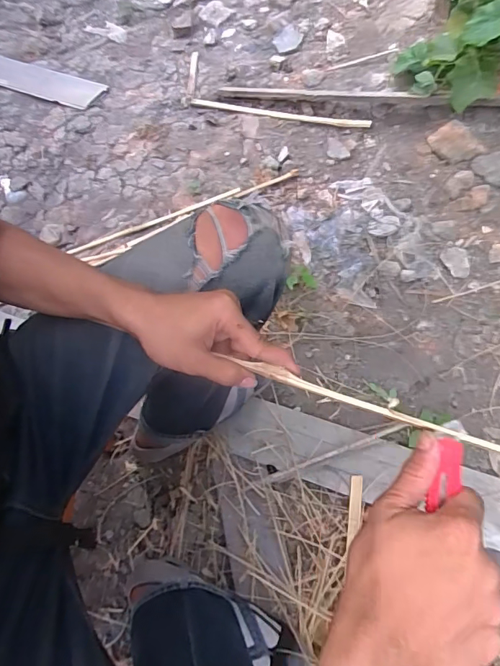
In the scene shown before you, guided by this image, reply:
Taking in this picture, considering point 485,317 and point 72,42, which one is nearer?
point 485,317

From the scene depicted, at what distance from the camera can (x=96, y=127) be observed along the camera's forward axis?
3.603 ft

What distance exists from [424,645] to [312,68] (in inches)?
49.65

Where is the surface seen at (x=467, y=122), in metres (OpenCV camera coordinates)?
(0.527, -0.515, 0.989)

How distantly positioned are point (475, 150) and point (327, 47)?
540mm

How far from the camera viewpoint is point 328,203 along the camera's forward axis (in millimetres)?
999

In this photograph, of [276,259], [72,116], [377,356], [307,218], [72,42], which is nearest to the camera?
[276,259]

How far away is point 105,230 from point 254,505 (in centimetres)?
67.5

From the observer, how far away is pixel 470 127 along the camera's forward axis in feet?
3.200

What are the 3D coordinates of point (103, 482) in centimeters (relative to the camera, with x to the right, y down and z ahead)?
(-26.1, 25.9, 78.7)

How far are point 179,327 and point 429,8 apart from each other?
127.4 cm

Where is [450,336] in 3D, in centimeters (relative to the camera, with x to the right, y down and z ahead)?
(39.9, 0.2, 86.4)

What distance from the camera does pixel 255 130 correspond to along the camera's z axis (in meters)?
1.090

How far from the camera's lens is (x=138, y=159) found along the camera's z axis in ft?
3.495

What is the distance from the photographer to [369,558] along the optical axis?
30.2 centimetres

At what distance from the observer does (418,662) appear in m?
0.280

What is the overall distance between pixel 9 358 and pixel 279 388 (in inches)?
19.41

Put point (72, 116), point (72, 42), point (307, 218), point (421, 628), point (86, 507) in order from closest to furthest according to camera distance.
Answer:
point (421, 628)
point (86, 507)
point (307, 218)
point (72, 116)
point (72, 42)

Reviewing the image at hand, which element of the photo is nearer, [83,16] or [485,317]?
[485,317]

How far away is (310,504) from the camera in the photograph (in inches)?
30.13

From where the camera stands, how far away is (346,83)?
1105 mm

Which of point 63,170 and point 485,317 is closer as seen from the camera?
point 485,317

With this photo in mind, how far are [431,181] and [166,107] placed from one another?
738mm
